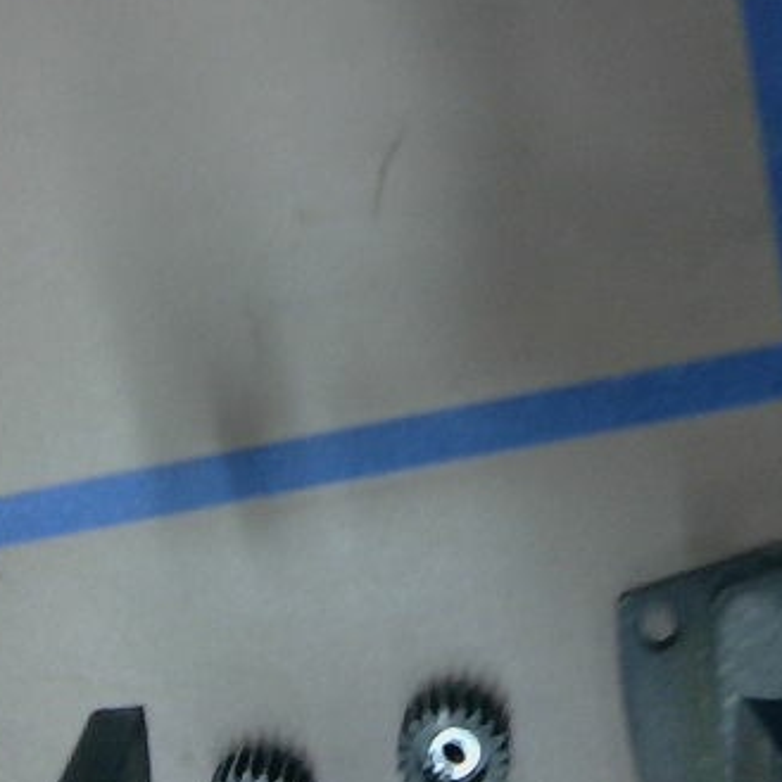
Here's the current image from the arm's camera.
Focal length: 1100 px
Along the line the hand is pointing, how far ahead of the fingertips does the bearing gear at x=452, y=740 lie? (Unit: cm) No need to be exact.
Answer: approximately 7 centimetres
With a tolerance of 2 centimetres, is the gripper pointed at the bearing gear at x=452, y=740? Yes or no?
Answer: no
